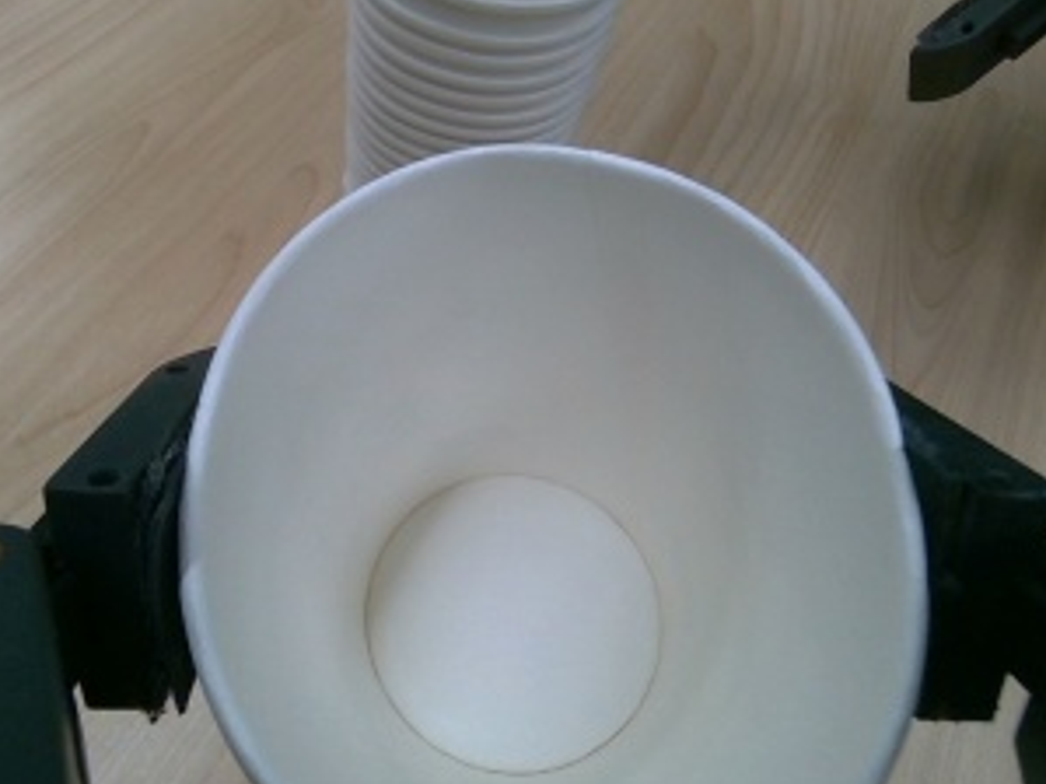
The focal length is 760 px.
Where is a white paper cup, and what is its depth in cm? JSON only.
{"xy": [554, 589], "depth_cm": 11.8}
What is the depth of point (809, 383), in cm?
8.1
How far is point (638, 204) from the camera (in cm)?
8.5
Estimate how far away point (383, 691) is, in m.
0.110
